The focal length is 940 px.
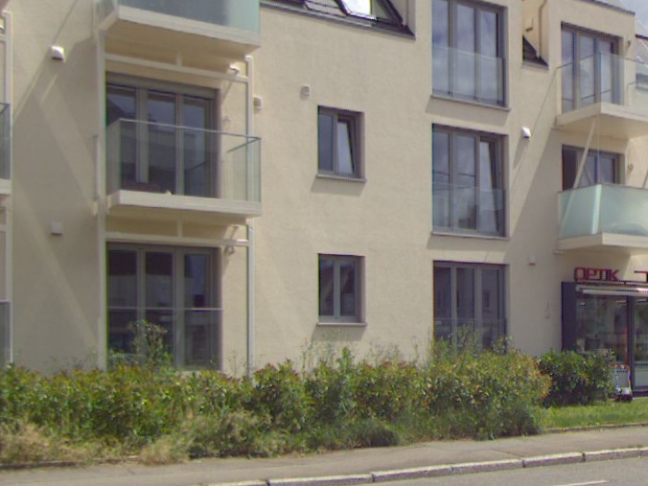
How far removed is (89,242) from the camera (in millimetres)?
16563

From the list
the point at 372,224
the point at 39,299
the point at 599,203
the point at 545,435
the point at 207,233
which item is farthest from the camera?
the point at 599,203

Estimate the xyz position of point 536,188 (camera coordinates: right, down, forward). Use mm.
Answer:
(4814, -1220, 21071)

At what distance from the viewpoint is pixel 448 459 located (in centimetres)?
1181

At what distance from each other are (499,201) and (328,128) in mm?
4340

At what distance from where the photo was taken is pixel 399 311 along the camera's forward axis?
63.0ft

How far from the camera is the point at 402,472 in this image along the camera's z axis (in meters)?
11.2

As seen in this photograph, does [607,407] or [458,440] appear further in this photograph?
[607,407]

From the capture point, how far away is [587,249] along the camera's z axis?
21.7 metres

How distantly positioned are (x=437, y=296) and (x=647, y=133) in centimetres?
663

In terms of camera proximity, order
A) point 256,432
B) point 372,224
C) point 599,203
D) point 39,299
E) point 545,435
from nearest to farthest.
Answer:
point 256,432
point 545,435
point 39,299
point 372,224
point 599,203

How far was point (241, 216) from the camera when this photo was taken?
16.9 m

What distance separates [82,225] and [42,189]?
31.8 inches

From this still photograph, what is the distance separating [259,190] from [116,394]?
671 cm

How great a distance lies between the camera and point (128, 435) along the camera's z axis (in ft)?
39.8

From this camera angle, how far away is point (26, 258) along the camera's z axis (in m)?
16.1

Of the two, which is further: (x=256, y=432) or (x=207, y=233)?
(x=207, y=233)

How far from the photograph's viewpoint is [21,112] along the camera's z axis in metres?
16.3

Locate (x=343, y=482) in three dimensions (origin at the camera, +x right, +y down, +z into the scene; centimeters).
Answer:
(22, 259, 1057)

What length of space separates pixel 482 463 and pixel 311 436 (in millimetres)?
2476

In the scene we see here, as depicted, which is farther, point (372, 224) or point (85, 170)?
point (372, 224)

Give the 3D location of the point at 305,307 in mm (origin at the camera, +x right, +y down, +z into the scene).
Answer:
(-322, 1181, 18282)

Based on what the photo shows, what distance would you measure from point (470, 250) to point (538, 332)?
2.51 m
